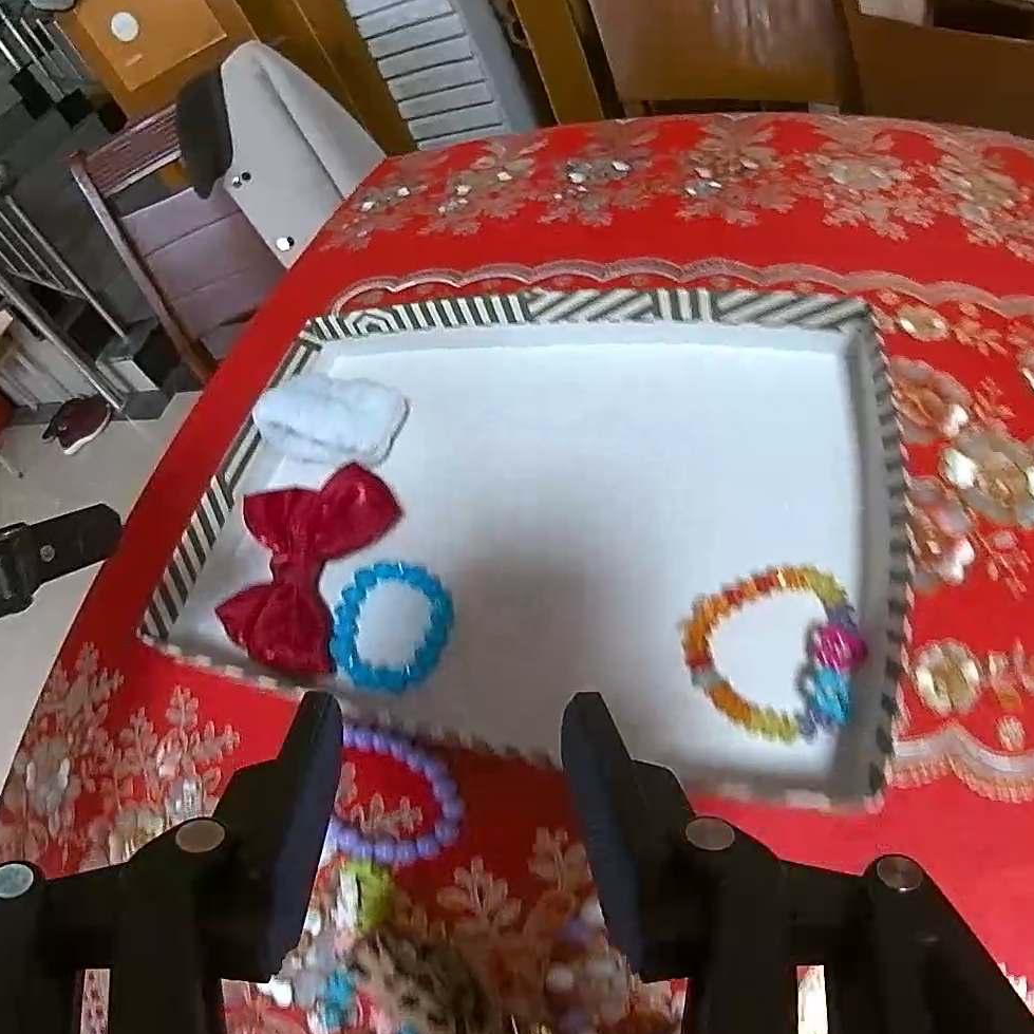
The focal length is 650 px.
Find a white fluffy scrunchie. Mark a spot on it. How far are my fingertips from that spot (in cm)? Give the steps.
Where the fingertips would meet: pixel (447, 725), depth ≈ 12.9 cm
White fluffy scrunchie: pixel (336, 415), depth ≈ 33.7 cm
Ahead = object depth - fingertip depth = 33.7 - 12.9 = 20.8 cm
Right of the fingertips ≈ -5.7 cm
Down from the fingertips ≈ -10.5 cm
Total distance = sqrt(ahead^2 + right^2 + down^2) = sqrt(20.8^2 + (-5.7)^2 + (-10.5)^2) = 24.0 cm
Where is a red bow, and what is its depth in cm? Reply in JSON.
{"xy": [309, 579], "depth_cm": 31.2}
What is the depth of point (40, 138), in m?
2.368
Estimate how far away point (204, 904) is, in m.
0.069
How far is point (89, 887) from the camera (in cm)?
7.2
